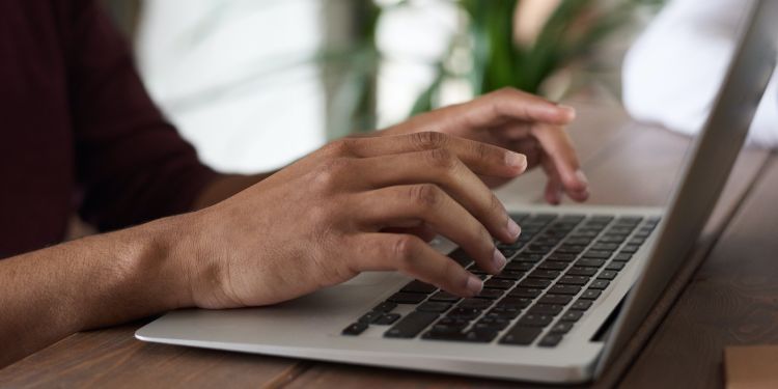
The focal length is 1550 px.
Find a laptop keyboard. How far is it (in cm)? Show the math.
Pixel: (523, 285)
Endpoints: (349, 335), (657, 223)
Size in pixels = √((657 - 349)² + (335 - 223)²) = 328 px
True size ≈ 19.8 cm
Depth = focal length × true size / size in pixels = 1550 × 19.8 / 328 = 93.6 cm
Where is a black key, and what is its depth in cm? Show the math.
Pixel: (411, 325)
Endpoints: (385, 336), (437, 313)
Size in pixels = √((437 - 385)² + (336 - 313)²) = 57 px
True size ≈ 3.2 cm
Depth = focal length × true size / size in pixels = 1550 × 3.2 / 57 = 87.0 cm
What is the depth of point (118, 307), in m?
0.962
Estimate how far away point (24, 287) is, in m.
0.977
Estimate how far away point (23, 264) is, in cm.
99.7
